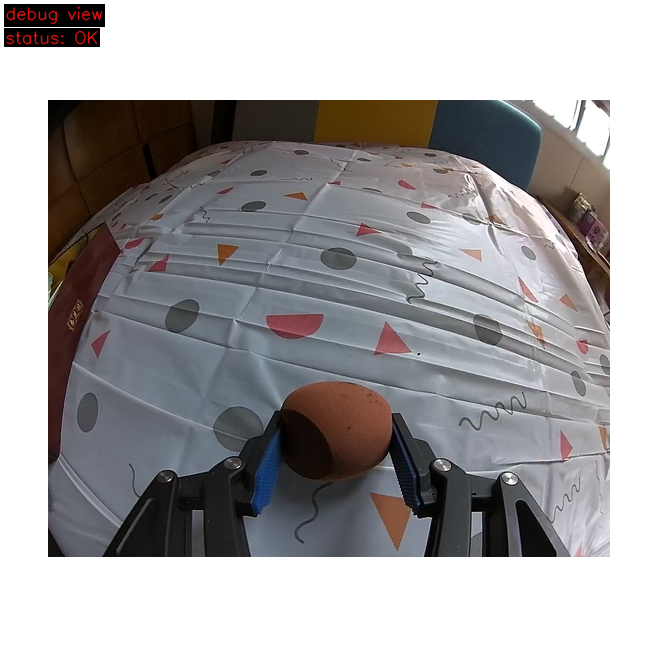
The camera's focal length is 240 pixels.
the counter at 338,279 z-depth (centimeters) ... 18.5
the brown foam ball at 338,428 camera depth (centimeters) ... 8.9
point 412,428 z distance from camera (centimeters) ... 12.2
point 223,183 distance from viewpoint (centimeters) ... 32.4
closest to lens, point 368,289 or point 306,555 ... point 306,555
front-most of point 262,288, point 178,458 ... point 178,458
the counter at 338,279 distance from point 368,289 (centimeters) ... 2.5
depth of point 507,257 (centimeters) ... 23.5
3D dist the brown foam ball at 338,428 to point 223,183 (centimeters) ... 41.8
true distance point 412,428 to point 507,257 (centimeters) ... 26.3
